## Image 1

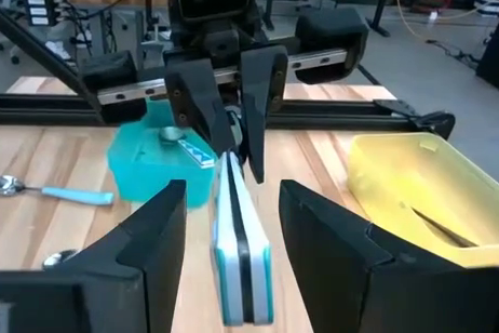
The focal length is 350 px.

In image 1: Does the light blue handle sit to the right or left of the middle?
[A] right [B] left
[B]

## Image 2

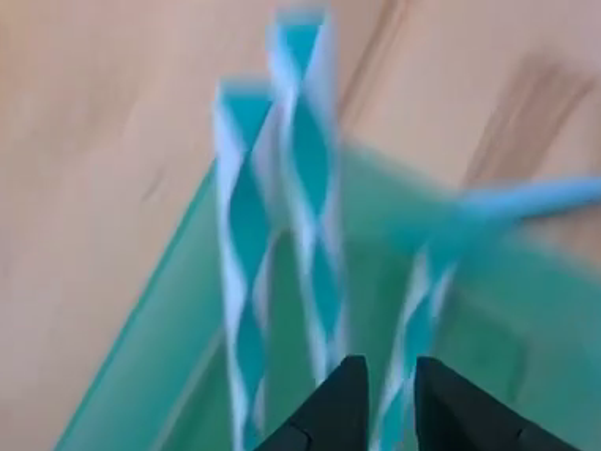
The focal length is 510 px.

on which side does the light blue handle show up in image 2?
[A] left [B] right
[B]

